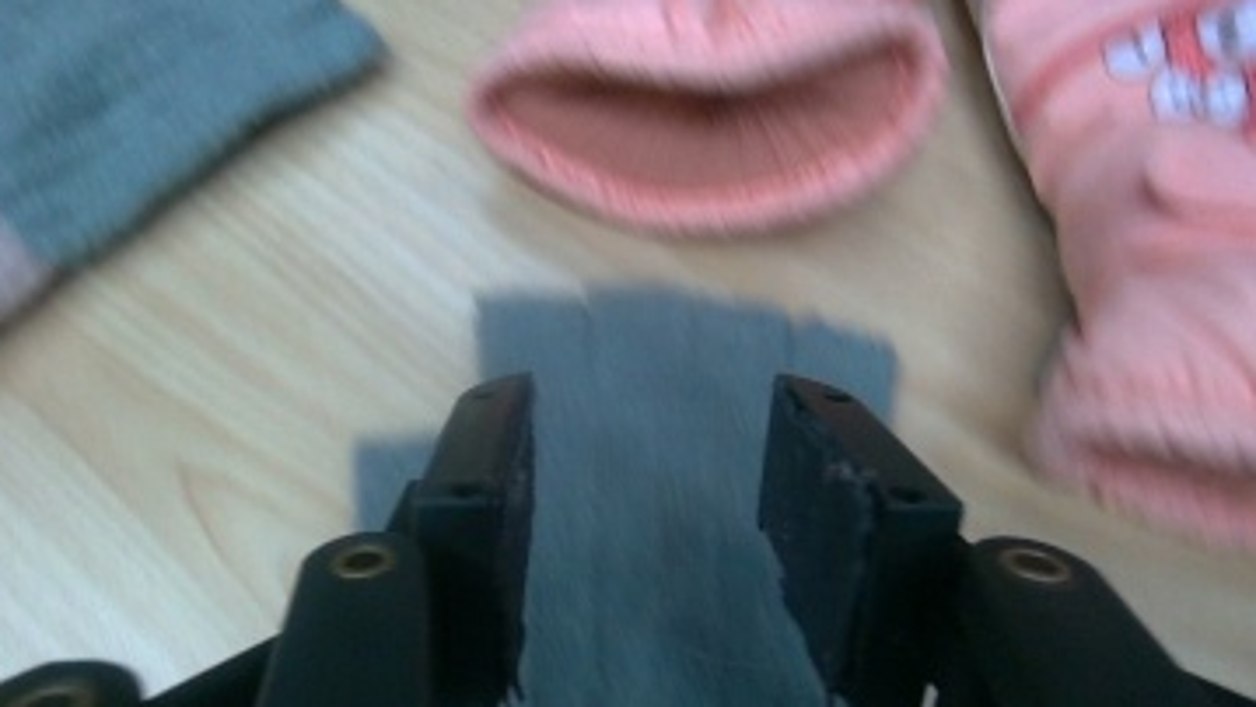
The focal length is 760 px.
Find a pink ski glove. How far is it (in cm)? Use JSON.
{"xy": [708, 110], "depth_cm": 17.4}
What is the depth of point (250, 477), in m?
0.164
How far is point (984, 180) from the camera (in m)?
0.198
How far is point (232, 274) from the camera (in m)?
0.183
